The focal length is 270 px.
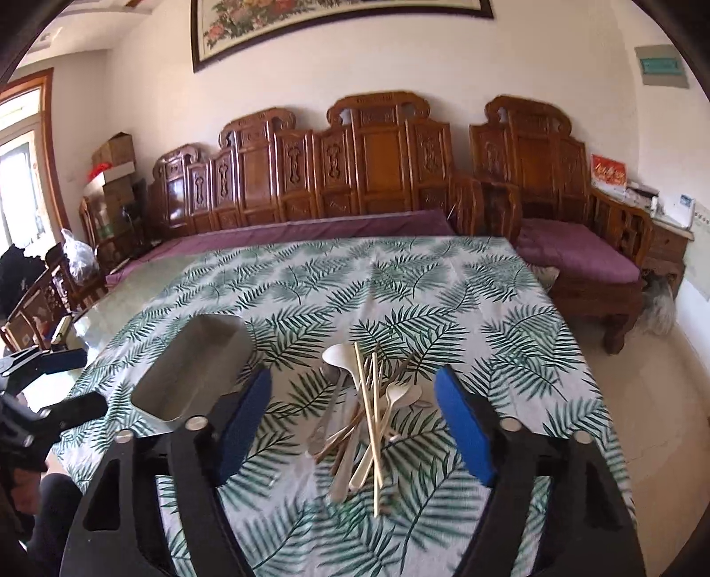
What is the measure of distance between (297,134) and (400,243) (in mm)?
1012

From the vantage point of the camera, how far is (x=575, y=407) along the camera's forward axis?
0.782 ft

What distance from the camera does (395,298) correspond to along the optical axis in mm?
487

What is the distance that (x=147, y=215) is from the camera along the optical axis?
1594 mm

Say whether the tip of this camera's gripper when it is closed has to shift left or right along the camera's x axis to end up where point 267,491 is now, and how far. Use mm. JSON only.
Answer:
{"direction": "left", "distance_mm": 90}

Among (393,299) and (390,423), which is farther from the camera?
(393,299)

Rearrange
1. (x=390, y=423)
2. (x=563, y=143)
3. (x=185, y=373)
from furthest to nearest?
(x=563, y=143), (x=185, y=373), (x=390, y=423)

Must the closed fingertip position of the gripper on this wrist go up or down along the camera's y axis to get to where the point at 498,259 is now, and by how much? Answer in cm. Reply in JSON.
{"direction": "up", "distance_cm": 12.9}

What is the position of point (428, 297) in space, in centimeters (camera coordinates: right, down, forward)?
(13.5, -0.4, 48.0)

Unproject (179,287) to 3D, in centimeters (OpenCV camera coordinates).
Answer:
(-48.8, -3.4, 65.8)

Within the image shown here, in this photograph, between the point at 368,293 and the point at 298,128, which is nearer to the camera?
the point at 368,293

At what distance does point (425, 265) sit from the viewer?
22.95 inches

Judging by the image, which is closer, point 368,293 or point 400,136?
point 368,293

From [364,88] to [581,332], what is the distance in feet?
4.839

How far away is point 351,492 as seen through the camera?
218 millimetres

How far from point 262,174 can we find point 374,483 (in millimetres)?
1542

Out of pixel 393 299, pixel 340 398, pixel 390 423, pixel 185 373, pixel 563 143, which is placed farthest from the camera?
pixel 563 143

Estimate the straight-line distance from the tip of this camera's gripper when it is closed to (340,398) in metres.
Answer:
0.212

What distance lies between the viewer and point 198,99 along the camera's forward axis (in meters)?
1.211

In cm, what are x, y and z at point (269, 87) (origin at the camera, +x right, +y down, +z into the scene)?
(-47.6, -120.4, 115.3)

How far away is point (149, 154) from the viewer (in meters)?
1.451

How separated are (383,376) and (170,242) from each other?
1870 millimetres

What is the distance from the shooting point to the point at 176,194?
5.013ft

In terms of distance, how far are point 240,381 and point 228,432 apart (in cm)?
31.7

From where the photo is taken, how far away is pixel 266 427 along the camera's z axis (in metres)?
0.293

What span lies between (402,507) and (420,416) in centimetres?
10.9

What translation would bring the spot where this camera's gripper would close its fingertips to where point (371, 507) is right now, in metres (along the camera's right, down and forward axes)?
(0.016, 0.159, 0.074)
